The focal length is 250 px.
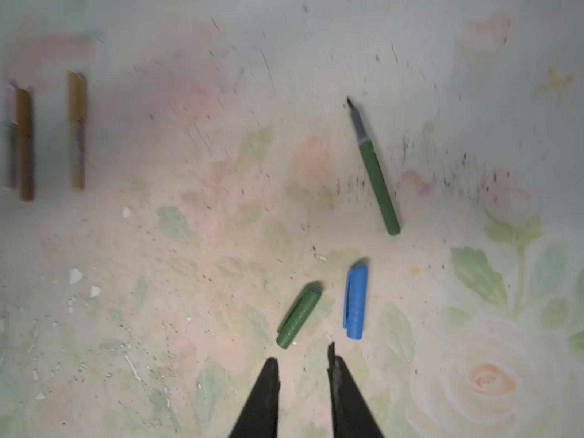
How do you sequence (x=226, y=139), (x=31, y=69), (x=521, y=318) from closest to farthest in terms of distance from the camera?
(x=521, y=318) < (x=226, y=139) < (x=31, y=69)

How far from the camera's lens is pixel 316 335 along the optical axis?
22.2cm

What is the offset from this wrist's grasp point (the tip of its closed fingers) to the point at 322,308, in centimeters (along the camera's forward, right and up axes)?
(13.1, 2.6, -2.3)

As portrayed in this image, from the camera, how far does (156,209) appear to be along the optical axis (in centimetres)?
28.1

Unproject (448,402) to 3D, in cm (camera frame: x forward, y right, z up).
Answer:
(19.0, 12.7, -13.9)

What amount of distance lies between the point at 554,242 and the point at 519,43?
0.154 m

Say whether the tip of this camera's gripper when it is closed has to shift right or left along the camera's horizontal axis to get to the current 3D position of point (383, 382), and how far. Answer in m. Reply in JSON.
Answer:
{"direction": "right", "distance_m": 0.076}

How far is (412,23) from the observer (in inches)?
8.91

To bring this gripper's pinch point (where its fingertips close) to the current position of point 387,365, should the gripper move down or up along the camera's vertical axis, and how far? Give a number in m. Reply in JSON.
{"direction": "down", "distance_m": 0.063}

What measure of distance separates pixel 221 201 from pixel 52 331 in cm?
26.6

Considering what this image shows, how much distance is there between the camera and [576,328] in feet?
0.567

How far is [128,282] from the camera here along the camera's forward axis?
0.925 ft

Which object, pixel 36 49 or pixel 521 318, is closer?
pixel 521 318

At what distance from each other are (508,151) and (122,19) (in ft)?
1.445

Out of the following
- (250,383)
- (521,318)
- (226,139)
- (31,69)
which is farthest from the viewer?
(31,69)

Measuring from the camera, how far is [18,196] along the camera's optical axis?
13.44 inches

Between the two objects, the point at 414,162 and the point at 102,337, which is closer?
the point at 414,162

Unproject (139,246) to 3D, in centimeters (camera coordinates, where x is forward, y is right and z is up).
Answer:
(28.3, -17.1, -3.0)

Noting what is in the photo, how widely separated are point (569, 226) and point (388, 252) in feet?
0.437

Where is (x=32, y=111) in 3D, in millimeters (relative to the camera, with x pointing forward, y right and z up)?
(348, -344, 134)

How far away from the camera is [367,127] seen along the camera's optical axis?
0.748 feet

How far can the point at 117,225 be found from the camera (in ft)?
0.963

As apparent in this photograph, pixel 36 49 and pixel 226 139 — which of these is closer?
pixel 226 139

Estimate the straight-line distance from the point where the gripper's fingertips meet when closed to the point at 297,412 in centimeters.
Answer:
17.0

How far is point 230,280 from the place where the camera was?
24.9cm

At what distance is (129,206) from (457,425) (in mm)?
376

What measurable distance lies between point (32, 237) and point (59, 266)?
59 mm
